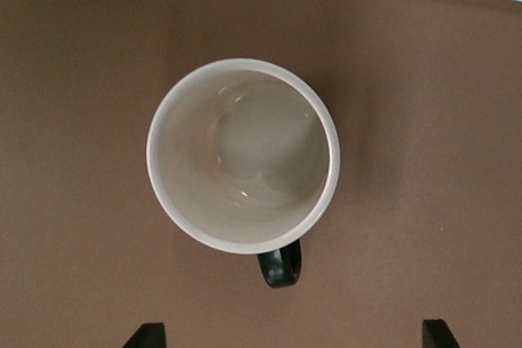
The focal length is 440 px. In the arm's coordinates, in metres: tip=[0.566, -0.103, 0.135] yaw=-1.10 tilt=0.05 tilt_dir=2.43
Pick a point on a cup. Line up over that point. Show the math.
Cup: at (243, 143)
Going straight down, the gripper lands at: (316, 227)
Offset right in the image: about -0.048 m
Offset up in the image: about 0.058 m
Image right, in the arm's axes = (cos(yaw), sin(yaw)) = (cos(-1.10), sin(-1.10)) = (0.454, -0.891)
Image up, in the arm's axes = (-sin(yaw), cos(yaw)) = (0.891, 0.454)
Move = offset right * image right + offset up * image up = -0.048 * (0.454, -0.891) + 0.058 * (0.891, 0.454) = (0.030, 0.069) m
Goal = tip + move = (0.566, -0.103) + (0.030, 0.069) = (0.596, -0.034) m
Distance to move = sqrt(0.030^2 + 0.069^2) = 0.075 m
Lined up already (within 0.02 m)? 0.075 >= 0.02, so no
